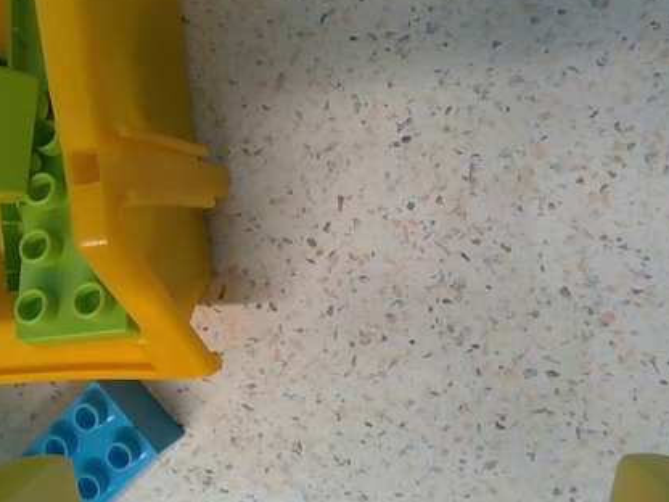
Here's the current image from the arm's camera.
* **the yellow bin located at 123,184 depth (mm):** 136
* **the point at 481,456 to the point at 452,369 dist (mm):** 28
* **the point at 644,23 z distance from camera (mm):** 176
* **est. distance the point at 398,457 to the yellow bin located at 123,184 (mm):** 121
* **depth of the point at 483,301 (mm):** 190
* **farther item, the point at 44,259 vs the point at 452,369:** point at 452,369
